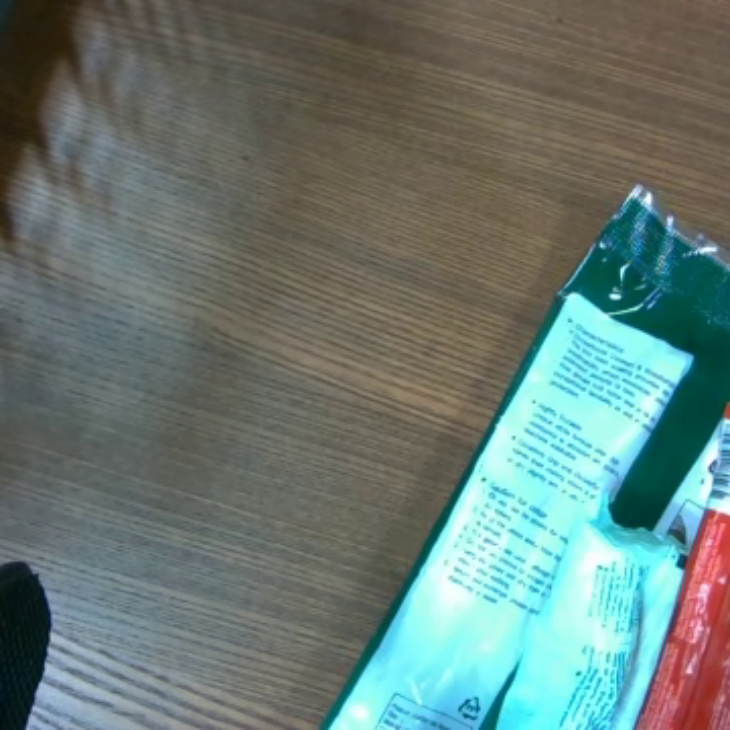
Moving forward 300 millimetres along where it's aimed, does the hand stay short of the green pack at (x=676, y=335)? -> No.
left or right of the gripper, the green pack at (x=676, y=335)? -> Horizontally, the green pack at (x=676, y=335) is offset from the gripper to the right.
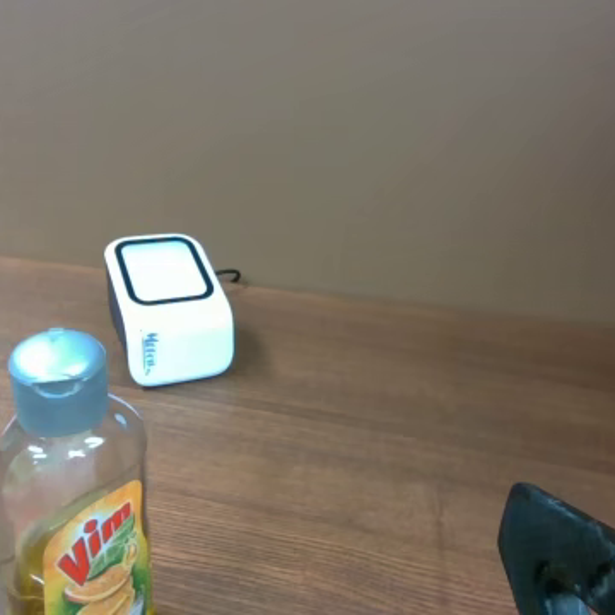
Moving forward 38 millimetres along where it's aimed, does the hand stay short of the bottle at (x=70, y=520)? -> Yes.
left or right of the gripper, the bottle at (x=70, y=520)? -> Horizontally, the bottle at (x=70, y=520) is offset from the gripper to the left.
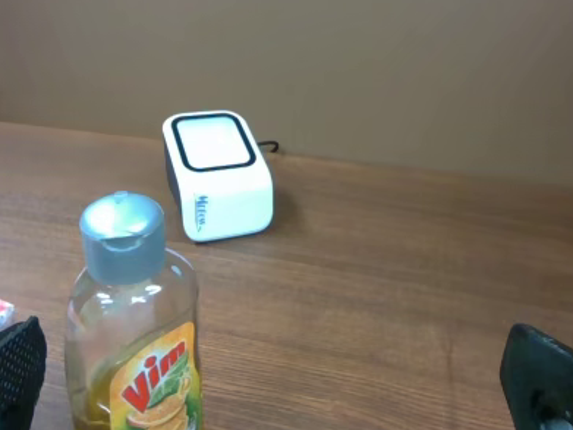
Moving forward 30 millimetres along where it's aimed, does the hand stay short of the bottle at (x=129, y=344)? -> Yes.
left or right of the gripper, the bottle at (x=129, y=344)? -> Horizontally, the bottle at (x=129, y=344) is offset from the gripper to the left.
